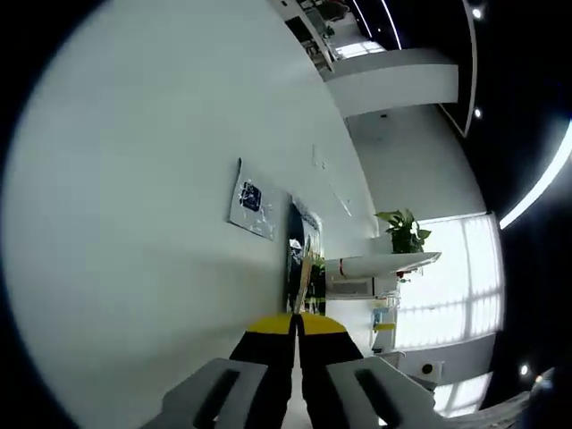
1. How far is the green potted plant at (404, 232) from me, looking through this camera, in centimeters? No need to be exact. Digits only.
93
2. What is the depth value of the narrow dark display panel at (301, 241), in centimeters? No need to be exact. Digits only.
23
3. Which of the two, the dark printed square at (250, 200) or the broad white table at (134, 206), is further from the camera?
dark printed square
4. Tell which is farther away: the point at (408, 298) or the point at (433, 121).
point at (433, 121)
